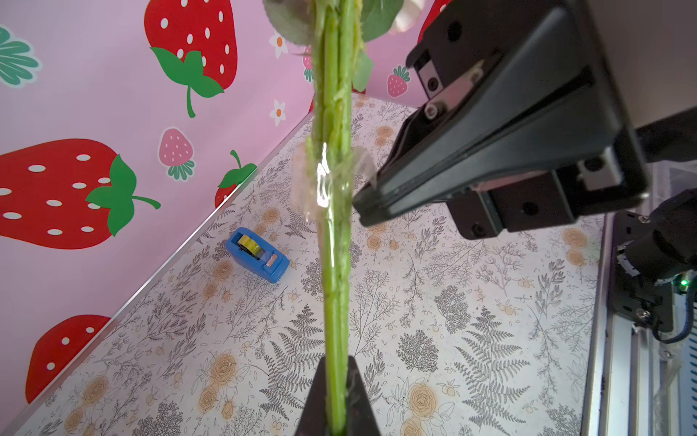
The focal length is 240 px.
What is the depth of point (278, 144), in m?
0.668
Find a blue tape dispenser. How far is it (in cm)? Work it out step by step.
Pixel: (252, 251)
Opposite edges: (231, 236), (282, 274)
Apparent size = sqrt((282 - 231)^2 + (274 - 236)^2) = 64 px
True size: about 12.5 cm
Distance = focal length * true size / apparent size = 240 * 12.5 / 64 = 46.9 cm
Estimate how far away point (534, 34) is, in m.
0.071
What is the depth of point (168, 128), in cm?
42.6
